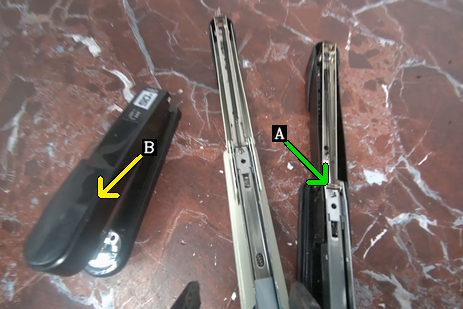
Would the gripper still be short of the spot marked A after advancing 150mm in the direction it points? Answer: no
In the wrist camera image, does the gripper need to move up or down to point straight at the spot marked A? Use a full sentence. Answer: In this camera frame, the fingers aim at the spot marked A once they move up.
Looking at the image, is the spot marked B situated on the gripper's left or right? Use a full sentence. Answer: Relative to the end effector, the spot marked B falls on the left.
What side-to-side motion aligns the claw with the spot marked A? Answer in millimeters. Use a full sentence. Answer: In the left-right direction, the spot marked A is displaced from the claw by 66mm to the right.
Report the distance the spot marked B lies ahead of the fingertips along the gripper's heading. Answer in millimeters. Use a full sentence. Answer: To be level with the spot marked B, the gripper must still advance 47mm.
